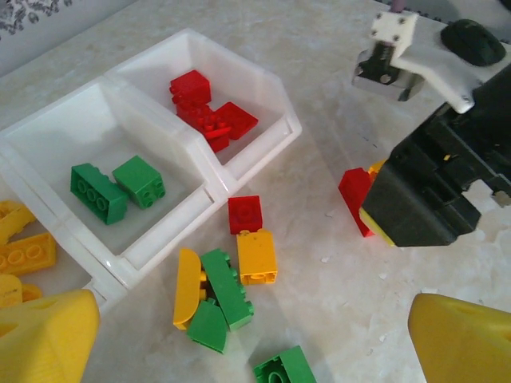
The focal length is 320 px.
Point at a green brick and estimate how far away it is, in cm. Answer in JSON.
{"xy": [283, 372], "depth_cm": 23.2}
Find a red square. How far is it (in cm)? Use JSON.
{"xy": [243, 214], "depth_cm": 30.6}
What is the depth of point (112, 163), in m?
0.36
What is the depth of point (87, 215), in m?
0.32
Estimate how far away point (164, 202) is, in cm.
33.2
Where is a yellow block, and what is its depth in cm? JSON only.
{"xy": [257, 255], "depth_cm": 27.2}
